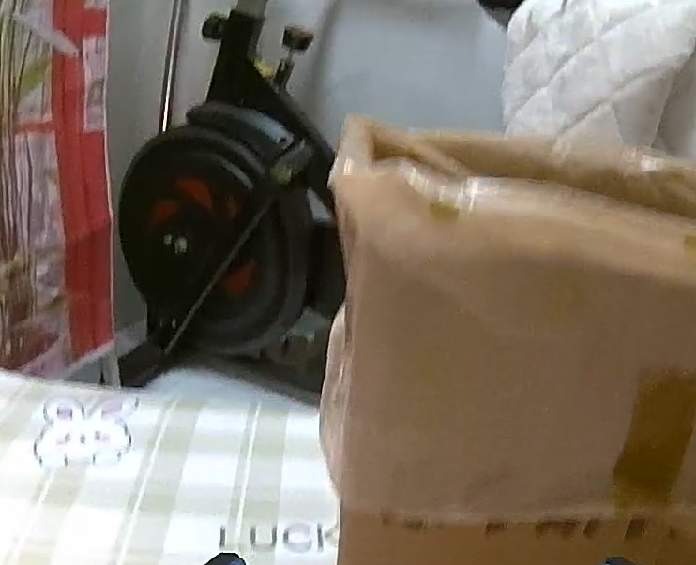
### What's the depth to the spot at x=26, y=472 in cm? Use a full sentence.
The estimated depth of the spot at x=26, y=472 from the camera is 43.6 centimeters.

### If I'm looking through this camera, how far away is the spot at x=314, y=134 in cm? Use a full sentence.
The range from the camera to the spot at x=314, y=134 is 123.7 centimeters.

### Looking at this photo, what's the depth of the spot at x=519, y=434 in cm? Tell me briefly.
The depth at the spot at x=519, y=434 is 25.8 centimeters.

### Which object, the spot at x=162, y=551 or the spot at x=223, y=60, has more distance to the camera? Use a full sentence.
Of the spot at x=162, y=551 and the spot at x=223, y=60, the one farther from the camera is the spot at x=223, y=60.

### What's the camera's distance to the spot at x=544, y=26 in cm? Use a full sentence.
The estimated depth of the spot at x=544, y=26 from the camera is 89.0 centimeters.

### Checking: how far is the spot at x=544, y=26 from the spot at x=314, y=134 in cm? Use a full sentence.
From the spot at x=544, y=26 to the spot at x=314, y=134 it is 47.8 centimeters.

